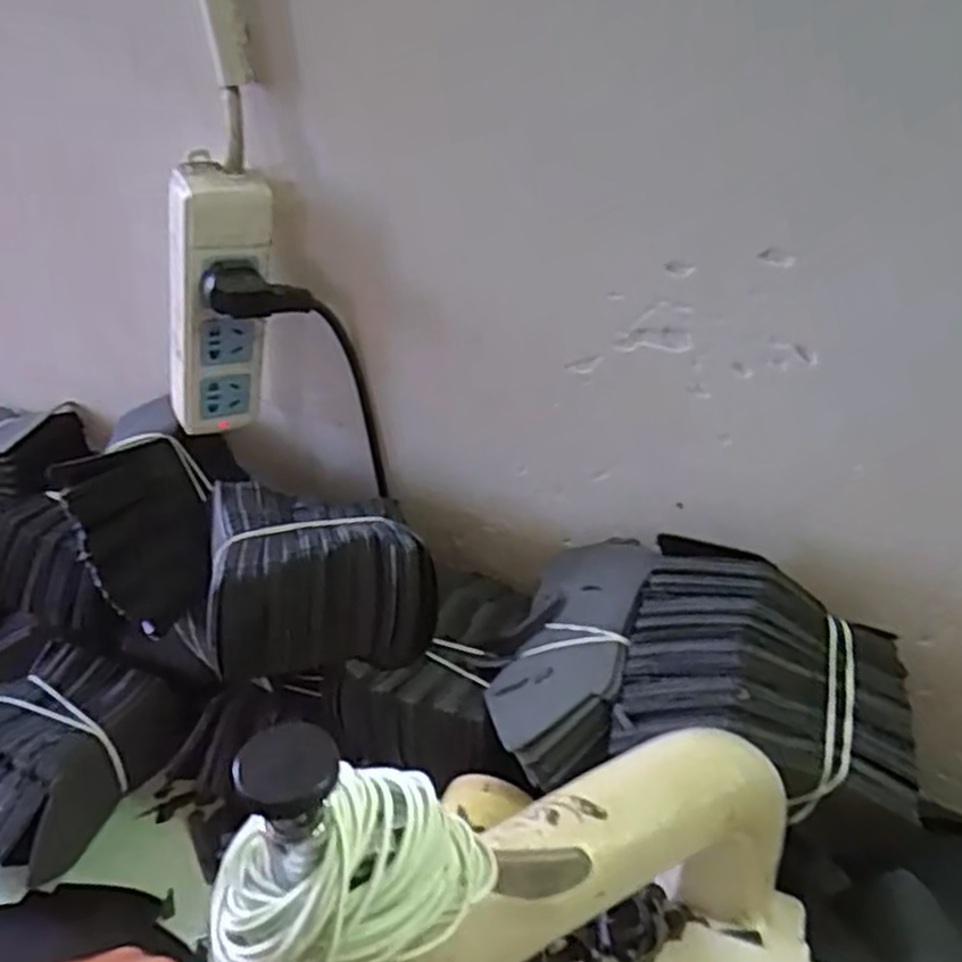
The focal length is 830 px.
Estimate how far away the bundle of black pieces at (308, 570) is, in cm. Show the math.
Edges: (206, 596), (438, 596)
True span ≈ 14.5 cm
Span in pixels = 438 - 206 = 232 px
Distance from the camera = focal length · true span / span in pixels = 830 · 14.5 / 232 = 51.9 cm
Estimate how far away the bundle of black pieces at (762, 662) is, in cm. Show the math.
Edges: (628, 632), (915, 745)
True span ≈ 15.6 cm
Span in pixels = √((915 - 628)² + (745 - 632)²) = 308 px
Distance from the camera = focal length · true span / span in pixels = 830 · 15.6 / 308 = 42.0 cm
